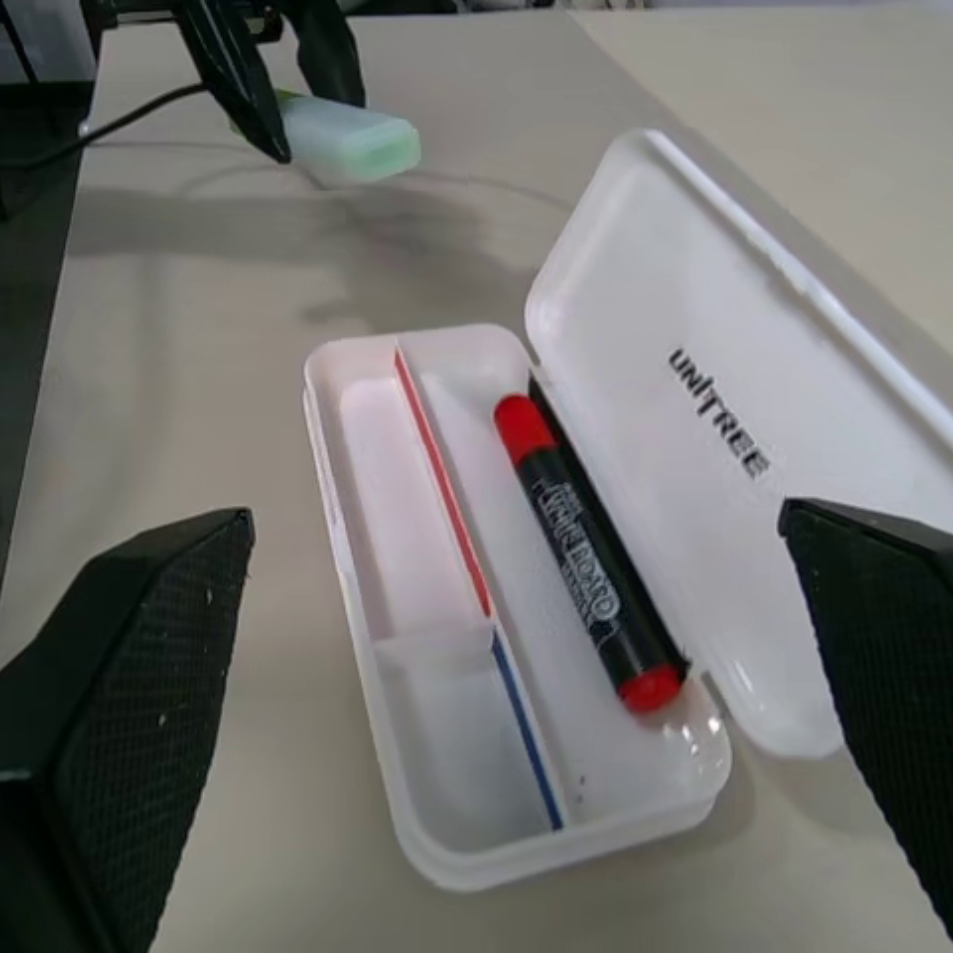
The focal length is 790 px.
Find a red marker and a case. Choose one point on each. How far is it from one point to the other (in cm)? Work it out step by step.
Red marker: pixel (648, 680), depth ≈ 21.0 cm
Case: pixel (713, 386), depth ≈ 22.3 cm
Offset in the image plane ≈ 8.4 cm
Depth offset = 22.3 − 21.0 = 1.3 cm
Total distance = √(offset in the image plane² + depth offset²) = √(8.4² + 1.3²) = 8.5 cm
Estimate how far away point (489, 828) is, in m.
0.194
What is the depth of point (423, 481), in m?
0.277
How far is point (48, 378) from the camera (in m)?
0.313
